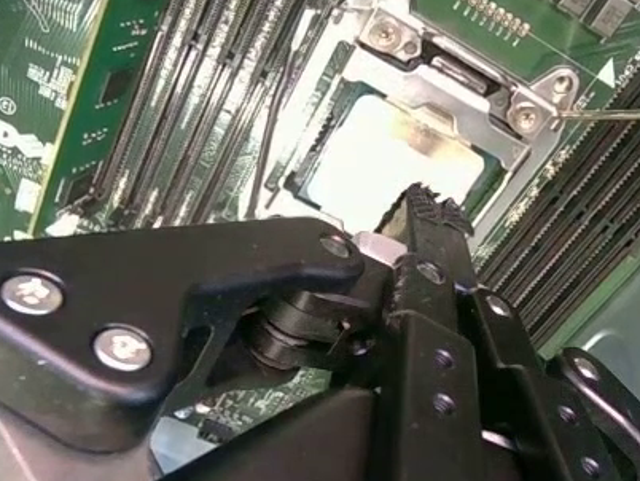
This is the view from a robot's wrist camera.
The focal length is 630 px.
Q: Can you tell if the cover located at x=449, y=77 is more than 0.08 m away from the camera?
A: Yes.
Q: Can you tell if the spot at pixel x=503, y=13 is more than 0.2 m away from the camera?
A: No.
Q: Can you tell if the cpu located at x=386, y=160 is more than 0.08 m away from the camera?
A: Yes.
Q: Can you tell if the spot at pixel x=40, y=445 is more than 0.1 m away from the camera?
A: No.
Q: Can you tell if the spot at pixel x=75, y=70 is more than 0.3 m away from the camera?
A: No.
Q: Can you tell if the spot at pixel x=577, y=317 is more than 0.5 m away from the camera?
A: No.
